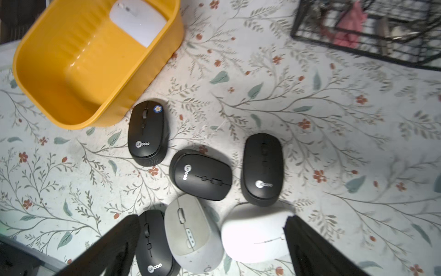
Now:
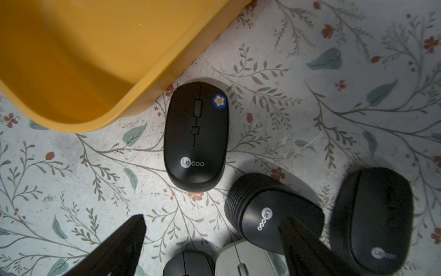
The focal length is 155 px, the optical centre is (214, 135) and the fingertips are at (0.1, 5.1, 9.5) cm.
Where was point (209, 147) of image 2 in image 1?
[151, 133]
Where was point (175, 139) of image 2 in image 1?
[132, 132]
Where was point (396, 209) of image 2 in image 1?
[268, 155]
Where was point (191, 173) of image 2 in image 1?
[141, 150]
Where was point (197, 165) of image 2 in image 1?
[145, 145]
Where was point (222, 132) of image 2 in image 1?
[159, 124]
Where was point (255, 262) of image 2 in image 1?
[188, 205]
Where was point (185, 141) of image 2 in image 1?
[138, 132]
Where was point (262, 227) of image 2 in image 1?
[186, 177]
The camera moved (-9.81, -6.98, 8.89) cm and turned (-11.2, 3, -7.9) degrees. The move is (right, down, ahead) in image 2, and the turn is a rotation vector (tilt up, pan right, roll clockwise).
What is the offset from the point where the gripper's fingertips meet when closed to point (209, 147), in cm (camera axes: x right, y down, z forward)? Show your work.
Same point in image 1: (151, 133)
Lens distortion: small
Without the rotation = (151, 133) rotated by (11.2, -3, 7.9) degrees = (142, 92)
Disparity in x = 142 − 209 = -67 px
Pixels from centre = 142 − 214 = -72 px
Depth = (focal length × move right − pixels from centre × move ahead) / disparity = (155 × (-9.81) − (-72) × 8.89) / (-67) = (-1520.55 − (-640.08)) / (-67) = -880.47 / (-67) = 13.1 cm
Right of the camera = (x − centre x) × depth / focal length = (209 − 214) × 13.1 / 155 = -0.4 cm
Down from the camera = (y − centre y) × depth / focal length = (147 − 135) × 13.1 / 155 = 1.0 cm
From the fingertips = (right, down, depth) − fingertips = (-0.4, 1.0, 13.1) − (0.1, 5.1, 9.5) = (-0.5, -4.1, 3.6) cm
Would closing now pinch that exact spot? no
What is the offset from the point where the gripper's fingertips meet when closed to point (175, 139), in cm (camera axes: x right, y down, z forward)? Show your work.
Same point in image 1: (132, 132)
Lens distortion: small
Without the rotation = (132, 132) rotated by (11.2, -3, 7.9) degrees = (122, 88)
Disparity in x = 122 − 175 = -53 px
Pixels from centre = 122 − 214 = -92 px
Depth = (focal length × move right − pixels from centre × move ahead) / disparity = (155 × (-9.81) − (-92) × 8.89) / (-53) = (-1520.55 − (-817.88)) / (-53) = -702.67 / (-53) = 13.3 cm
Right of the camera = (x − centre x) × depth / focal length = (175 − 214) × 13.3 / 155 = -3.3 cm
Down from the camera = (y − centre y) × depth / focal length = (139 − 135) × 13.3 / 155 = 0.3 cm
From the fingertips = (right, down, depth) − fingertips = (-3.3, 0.3, 13.3) − (0.1, 5.1, 9.5) = (-3.4, -4.8, 3.8) cm
Would closing now pinch that exact spot? no
